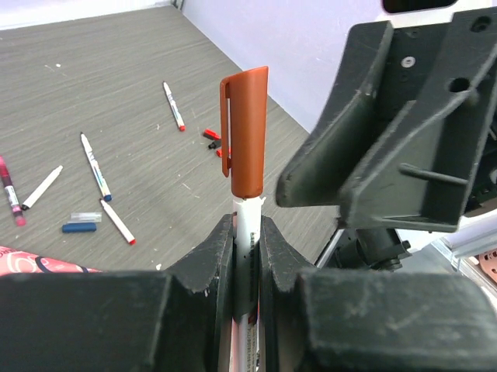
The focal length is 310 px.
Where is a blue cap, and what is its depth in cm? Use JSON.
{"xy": [88, 226], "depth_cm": 42.5}
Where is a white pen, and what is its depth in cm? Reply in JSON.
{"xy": [33, 198], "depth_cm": 41.5}
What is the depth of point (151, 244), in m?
0.459
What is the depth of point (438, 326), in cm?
3.1
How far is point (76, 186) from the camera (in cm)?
45.5
